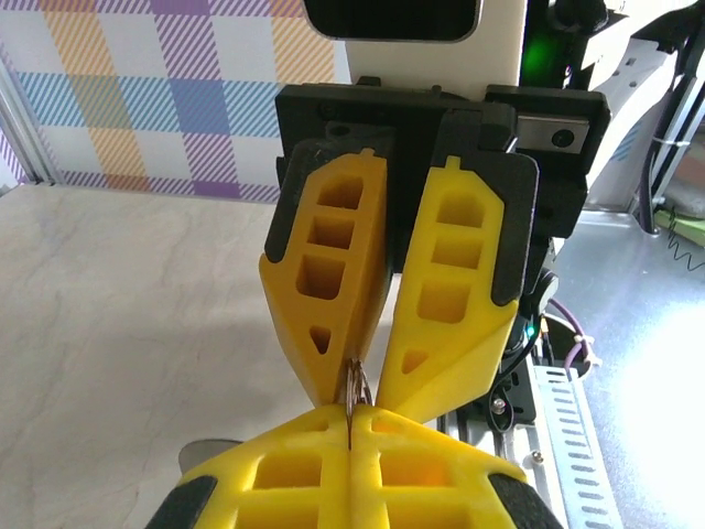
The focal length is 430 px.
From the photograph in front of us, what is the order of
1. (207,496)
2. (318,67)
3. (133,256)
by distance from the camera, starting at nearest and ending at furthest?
1. (207,496)
2. (133,256)
3. (318,67)

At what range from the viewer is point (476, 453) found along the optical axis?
0.07 m

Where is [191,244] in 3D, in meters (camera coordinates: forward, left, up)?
(0.603, 0.217, 0.031)

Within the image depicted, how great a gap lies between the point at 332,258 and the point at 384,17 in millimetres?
60

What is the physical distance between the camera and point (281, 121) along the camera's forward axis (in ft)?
0.43

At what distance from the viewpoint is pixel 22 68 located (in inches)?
27.51

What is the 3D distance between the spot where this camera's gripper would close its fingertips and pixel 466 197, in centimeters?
6.0

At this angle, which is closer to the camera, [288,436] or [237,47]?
[288,436]

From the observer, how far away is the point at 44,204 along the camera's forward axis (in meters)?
0.69

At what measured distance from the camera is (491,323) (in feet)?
0.29

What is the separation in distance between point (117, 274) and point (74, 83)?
1.237ft

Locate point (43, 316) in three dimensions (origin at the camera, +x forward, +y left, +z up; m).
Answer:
(0.493, 0.348, -0.058)

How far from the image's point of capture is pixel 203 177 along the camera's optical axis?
77.4 centimetres

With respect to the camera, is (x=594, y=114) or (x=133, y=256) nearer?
(x=594, y=114)

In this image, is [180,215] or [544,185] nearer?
[544,185]

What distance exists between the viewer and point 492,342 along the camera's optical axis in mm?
90

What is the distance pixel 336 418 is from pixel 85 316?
507 millimetres

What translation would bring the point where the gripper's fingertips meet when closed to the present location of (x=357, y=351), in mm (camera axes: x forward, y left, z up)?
(10, -2, 15)

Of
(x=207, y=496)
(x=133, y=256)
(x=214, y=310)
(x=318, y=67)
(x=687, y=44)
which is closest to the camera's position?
(x=207, y=496)

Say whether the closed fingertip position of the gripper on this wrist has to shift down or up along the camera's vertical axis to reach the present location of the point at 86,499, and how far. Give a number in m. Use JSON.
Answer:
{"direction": "down", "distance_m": 0.149}

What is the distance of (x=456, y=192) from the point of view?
0.10 metres

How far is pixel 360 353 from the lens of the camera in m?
0.11

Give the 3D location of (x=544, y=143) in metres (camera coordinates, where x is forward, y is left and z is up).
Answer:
(0.126, -0.058, 0.036)

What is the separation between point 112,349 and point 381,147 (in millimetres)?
441

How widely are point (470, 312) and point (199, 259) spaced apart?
0.53 m

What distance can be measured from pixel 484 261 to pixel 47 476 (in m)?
0.41

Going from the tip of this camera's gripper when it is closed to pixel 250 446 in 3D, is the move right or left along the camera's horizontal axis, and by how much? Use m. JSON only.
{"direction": "left", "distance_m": 0.017}
